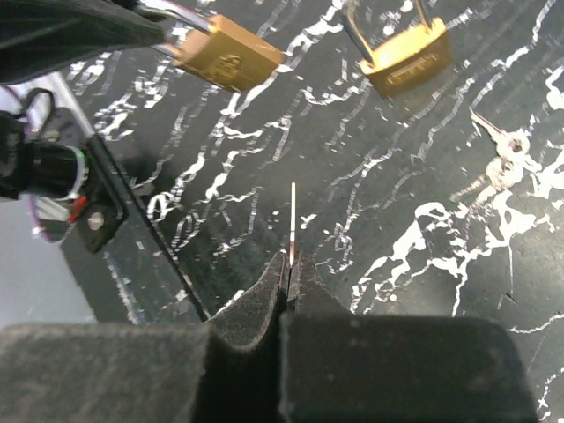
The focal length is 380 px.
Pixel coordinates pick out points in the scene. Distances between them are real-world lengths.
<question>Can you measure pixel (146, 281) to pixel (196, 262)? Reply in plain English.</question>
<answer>Best guess: 7.1 cm.</answer>
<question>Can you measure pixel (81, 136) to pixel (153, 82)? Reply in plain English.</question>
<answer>Best guess: 12.8 cm.</answer>
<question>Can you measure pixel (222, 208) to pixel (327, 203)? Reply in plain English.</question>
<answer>Best guess: 10.6 cm.</answer>
